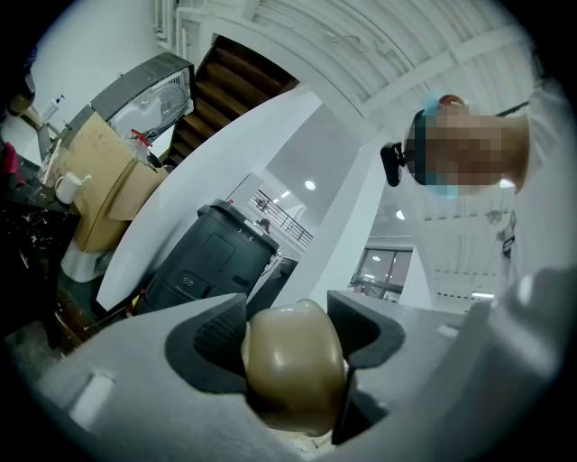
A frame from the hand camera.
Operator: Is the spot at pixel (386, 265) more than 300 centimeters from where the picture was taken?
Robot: yep
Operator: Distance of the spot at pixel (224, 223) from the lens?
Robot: 72 centimeters
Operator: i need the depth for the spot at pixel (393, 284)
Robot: 433 centimeters
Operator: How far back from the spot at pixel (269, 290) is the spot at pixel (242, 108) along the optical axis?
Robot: 22 centimeters
